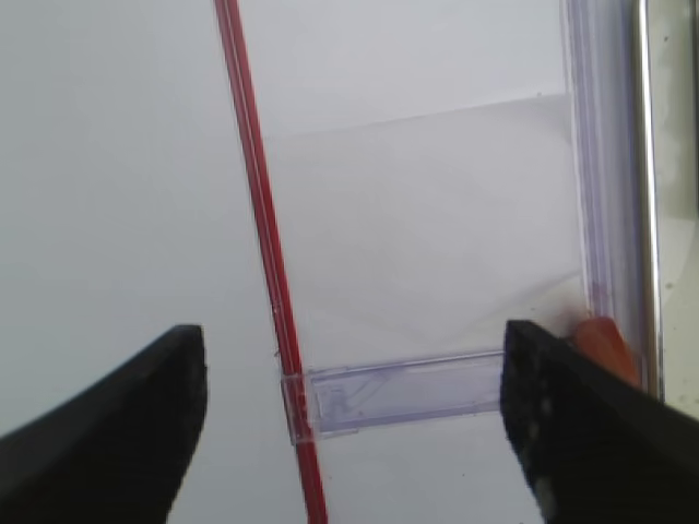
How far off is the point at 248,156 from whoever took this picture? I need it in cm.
27.2 cm
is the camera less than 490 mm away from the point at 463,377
Yes
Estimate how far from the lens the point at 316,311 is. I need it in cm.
28.7 cm
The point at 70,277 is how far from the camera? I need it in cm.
28.8 cm
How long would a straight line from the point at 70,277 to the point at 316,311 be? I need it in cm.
13.2 cm
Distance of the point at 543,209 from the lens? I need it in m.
0.273 m
